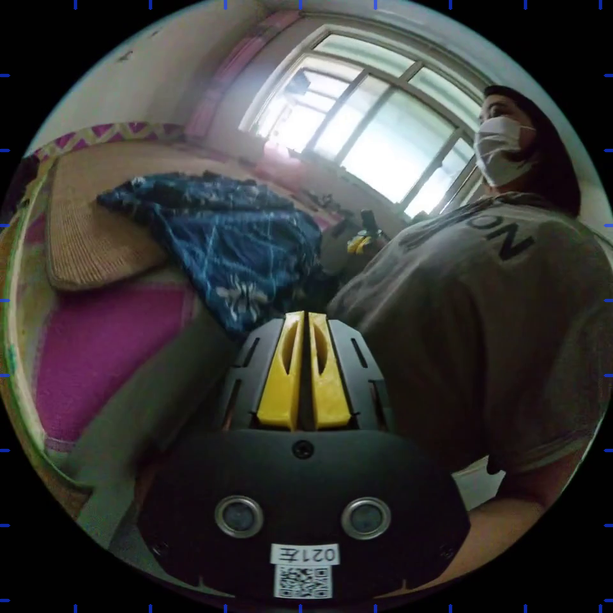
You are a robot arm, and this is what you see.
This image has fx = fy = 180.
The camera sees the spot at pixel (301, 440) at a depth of 0.05 m.
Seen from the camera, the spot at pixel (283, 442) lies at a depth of 0.05 m.
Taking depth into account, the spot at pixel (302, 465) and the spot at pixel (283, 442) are 0.01 m apart.
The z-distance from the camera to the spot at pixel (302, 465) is 0.04 m.
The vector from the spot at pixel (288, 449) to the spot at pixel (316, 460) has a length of 0.01 m.
